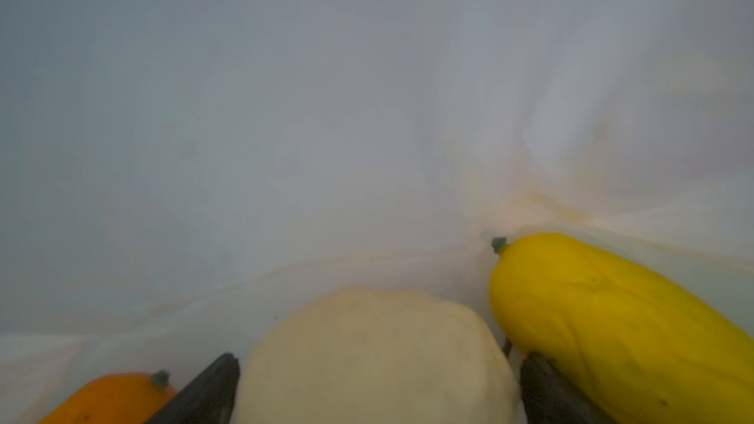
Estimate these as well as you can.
Operator: How much more must the gripper move forward for its fingers to be level with the plastic bag at [232, 131] in inches? Reply in plain English.
Robot: 4.9 inches more.
Operator: What's the distance from the claw tips to the yellow fruit at [665, 364] in inches? Reply in plain English.
Robot: About 3.2 inches from the yellow fruit at [665, 364].
Operator: Is the plastic bag at [232, 131] left or right of the gripper, and by how much in inches? Reply in plain English.
Robot: 3.6 inches to the left, roughly.
